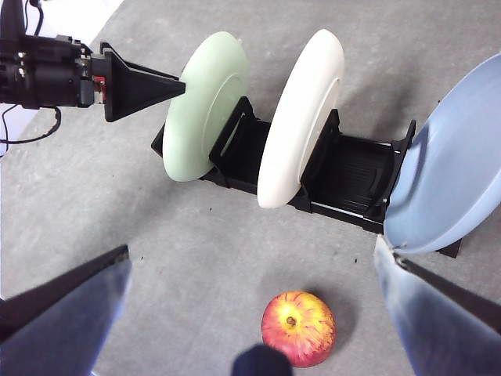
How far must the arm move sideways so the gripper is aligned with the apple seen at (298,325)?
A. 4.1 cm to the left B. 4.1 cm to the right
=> B.
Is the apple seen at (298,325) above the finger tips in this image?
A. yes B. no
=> B.
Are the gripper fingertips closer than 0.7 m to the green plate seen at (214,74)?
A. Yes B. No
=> A.
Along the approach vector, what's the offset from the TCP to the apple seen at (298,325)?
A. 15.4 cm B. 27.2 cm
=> A.
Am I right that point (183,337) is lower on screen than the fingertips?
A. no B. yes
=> B.
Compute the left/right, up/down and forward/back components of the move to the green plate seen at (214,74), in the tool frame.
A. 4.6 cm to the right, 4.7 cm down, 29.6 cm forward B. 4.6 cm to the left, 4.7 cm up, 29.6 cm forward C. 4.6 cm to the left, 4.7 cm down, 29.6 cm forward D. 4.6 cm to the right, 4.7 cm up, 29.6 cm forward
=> B.
